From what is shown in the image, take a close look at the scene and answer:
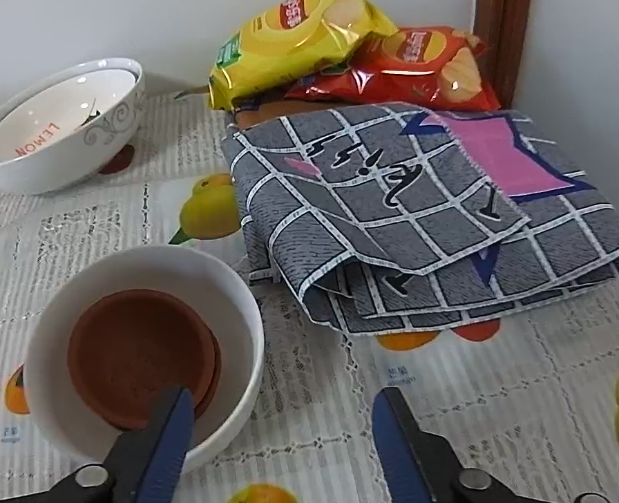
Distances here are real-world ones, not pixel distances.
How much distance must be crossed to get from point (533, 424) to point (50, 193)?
17.01 inches

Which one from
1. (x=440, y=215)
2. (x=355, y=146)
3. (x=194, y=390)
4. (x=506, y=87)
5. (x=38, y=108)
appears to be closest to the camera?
(x=194, y=390)

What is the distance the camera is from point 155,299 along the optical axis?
0.660ft

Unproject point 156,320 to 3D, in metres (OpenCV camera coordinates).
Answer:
(-0.075, 0.033, 0.198)

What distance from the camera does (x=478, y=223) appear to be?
10.27 inches

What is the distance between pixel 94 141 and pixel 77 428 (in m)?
0.24

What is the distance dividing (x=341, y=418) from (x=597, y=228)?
0.20 meters

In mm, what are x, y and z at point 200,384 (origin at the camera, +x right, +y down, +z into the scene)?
(-50, 61, 185)

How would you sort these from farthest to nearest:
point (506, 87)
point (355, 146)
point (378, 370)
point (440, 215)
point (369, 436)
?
point (506, 87) > point (355, 146) > point (440, 215) > point (378, 370) > point (369, 436)

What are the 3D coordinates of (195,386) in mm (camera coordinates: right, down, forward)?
(-53, 62, 186)

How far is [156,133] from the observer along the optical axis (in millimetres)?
405

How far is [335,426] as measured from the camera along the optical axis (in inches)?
8.26

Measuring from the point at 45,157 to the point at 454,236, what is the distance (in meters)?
0.31

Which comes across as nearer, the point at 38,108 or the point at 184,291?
the point at 184,291

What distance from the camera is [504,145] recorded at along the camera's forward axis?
297mm

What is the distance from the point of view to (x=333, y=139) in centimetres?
30.3

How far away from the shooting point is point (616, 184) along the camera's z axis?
378mm

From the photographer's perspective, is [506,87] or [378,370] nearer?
[378,370]

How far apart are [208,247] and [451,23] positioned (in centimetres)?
45.5

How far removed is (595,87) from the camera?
37.2cm

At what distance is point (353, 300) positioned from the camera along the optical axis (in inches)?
9.41

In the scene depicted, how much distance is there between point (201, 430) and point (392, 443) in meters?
0.11

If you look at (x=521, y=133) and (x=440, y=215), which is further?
(x=521, y=133)
